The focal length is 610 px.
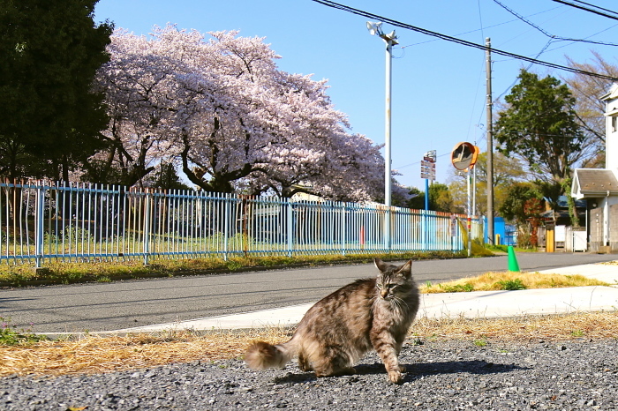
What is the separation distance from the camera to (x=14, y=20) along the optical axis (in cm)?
2067

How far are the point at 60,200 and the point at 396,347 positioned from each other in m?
10.9

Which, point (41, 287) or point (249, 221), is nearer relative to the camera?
point (41, 287)

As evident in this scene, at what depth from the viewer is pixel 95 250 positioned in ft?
44.9

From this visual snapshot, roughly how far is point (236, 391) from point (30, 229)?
15.6 meters

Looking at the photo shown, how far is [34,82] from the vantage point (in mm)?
21234

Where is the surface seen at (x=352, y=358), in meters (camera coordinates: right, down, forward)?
(0.30, 1.06, 4.19)

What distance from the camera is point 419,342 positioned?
5.38 m

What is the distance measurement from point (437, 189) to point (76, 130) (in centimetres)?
5941

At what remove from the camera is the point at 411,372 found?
166 inches

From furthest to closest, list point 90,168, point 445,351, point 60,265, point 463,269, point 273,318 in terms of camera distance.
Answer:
point 90,168, point 463,269, point 60,265, point 273,318, point 445,351

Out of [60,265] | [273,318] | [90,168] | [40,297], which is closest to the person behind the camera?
[273,318]

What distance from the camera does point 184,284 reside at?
39.2ft

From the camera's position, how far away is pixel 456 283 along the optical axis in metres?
10.3

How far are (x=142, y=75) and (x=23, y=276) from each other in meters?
19.5

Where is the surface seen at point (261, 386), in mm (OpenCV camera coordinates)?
(-300, 1154, 3854)

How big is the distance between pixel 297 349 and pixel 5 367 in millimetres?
1965

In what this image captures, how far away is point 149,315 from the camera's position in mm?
7727

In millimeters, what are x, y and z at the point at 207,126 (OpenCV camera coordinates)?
(-5354, -4149, 31812)

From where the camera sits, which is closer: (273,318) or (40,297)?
(273,318)

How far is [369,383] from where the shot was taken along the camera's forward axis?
3.97m

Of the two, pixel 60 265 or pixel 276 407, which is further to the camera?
pixel 60 265

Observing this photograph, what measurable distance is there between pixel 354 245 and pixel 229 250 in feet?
19.9
